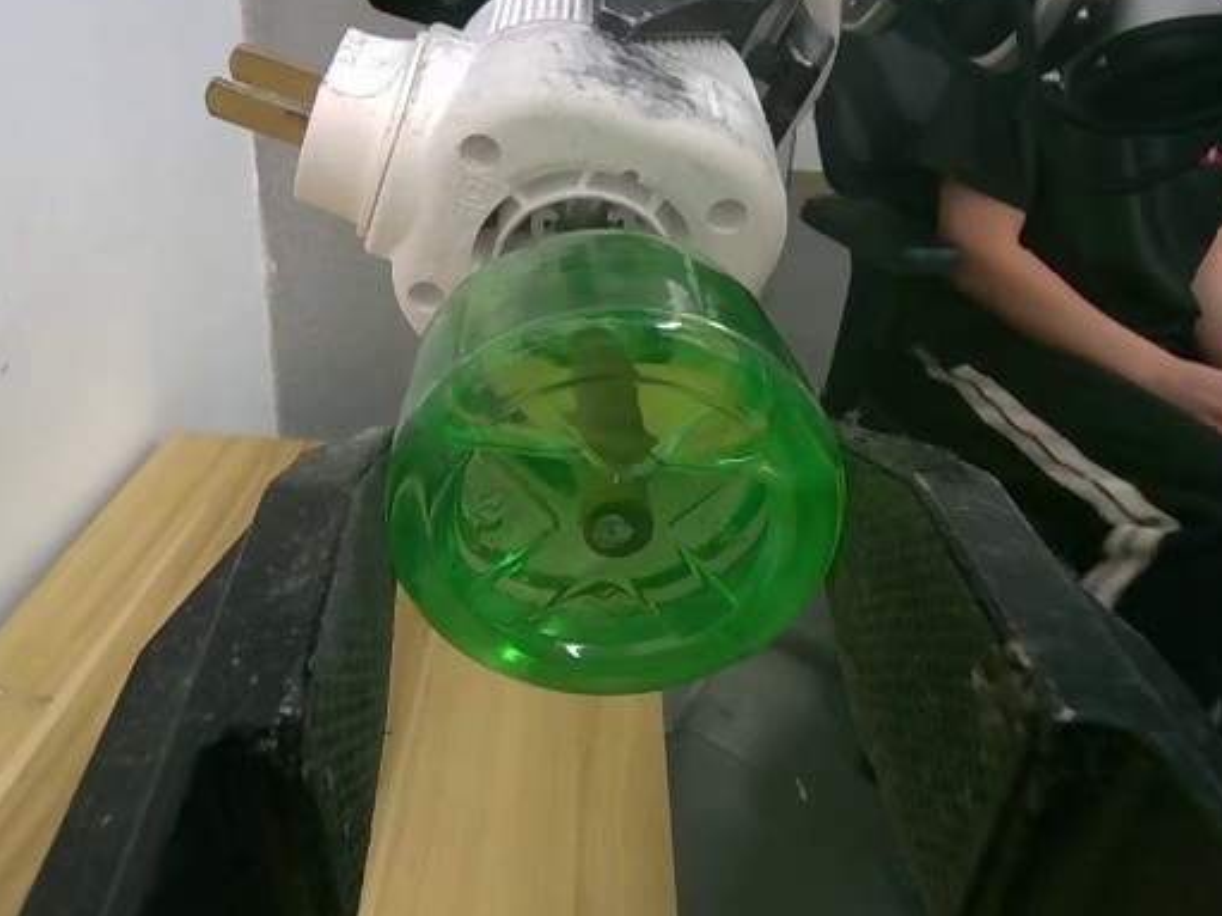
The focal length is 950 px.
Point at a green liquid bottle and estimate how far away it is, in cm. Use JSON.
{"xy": [615, 484], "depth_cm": 9.0}
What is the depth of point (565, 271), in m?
0.105
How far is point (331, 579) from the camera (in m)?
0.068
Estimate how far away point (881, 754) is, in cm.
7.8
